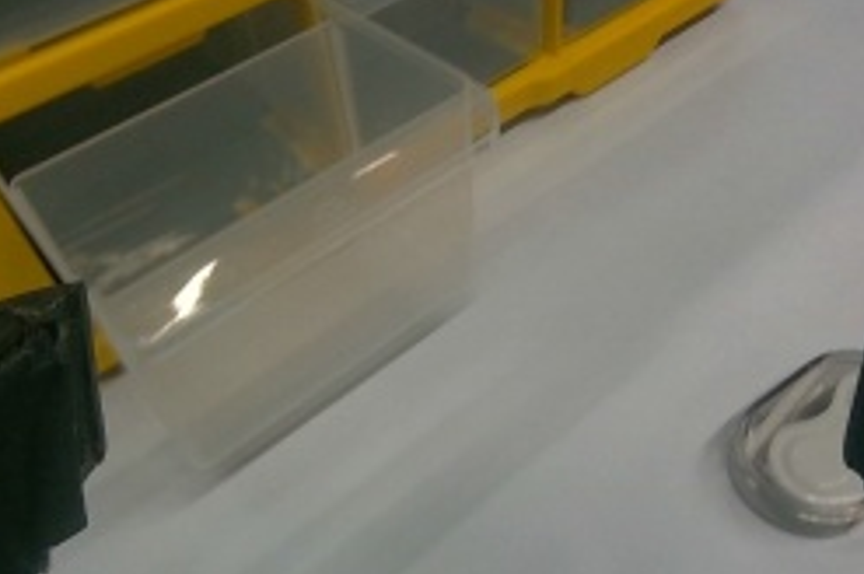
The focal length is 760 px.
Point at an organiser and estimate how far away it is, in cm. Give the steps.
Location: (257, 218)
Edge pixels: (110, 330), (470, 88)
Size in the image = sqrt((470 - 110)^2 + (330 - 88)^2) = 434 px
Actual size ≈ 11.0 cm
Distance from the camera = focal length * actual size / size in the image = 760 * 11.0 / 434 = 19.3 cm
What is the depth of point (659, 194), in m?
0.323
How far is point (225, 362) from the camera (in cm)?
21.0
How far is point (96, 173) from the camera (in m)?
0.224
